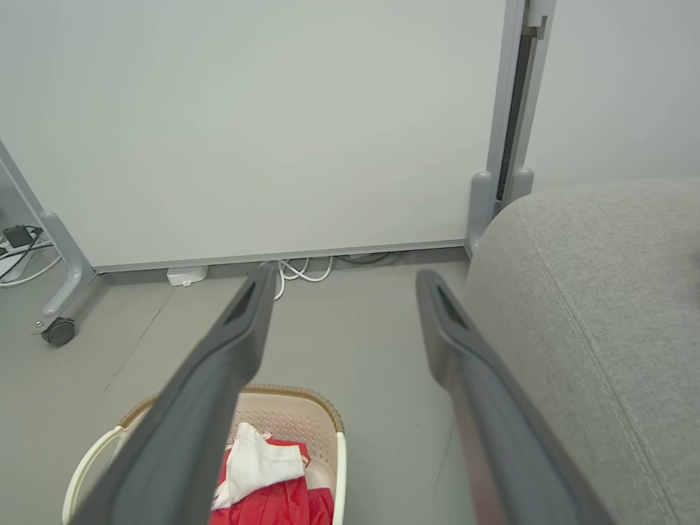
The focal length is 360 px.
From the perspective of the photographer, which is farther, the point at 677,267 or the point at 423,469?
the point at 423,469

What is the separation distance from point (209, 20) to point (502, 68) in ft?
1.642

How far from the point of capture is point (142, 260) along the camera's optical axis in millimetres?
887

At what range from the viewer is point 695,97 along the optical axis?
62.1cm

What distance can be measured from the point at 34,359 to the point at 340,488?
32.39 inches

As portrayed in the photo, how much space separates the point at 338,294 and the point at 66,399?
594 millimetres

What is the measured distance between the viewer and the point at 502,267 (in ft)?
1.299

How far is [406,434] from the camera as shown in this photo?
575 millimetres

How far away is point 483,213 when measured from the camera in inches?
30.94

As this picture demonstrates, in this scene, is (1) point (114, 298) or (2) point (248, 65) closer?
(2) point (248, 65)

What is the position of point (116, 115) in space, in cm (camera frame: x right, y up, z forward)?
(-45.0, 28.2, 66.3)

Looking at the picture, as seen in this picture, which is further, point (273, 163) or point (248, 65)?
point (273, 163)

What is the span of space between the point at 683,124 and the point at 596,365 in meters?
0.702

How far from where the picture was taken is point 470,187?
0.753m

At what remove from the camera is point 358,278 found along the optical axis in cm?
89.2

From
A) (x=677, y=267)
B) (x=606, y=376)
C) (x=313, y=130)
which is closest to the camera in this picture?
(x=606, y=376)

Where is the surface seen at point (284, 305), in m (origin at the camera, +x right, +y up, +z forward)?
(-0.157, -0.101, 0.840)

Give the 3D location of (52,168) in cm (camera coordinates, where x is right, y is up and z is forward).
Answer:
(-63.8, 20.2, 73.1)

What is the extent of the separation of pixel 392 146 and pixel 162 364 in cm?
64.6

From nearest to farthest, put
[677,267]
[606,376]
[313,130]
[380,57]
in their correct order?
[606,376] < [677,267] < [380,57] < [313,130]

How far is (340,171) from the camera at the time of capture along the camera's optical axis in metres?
0.732

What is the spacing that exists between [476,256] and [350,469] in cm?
37.3

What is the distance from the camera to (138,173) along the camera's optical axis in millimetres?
739
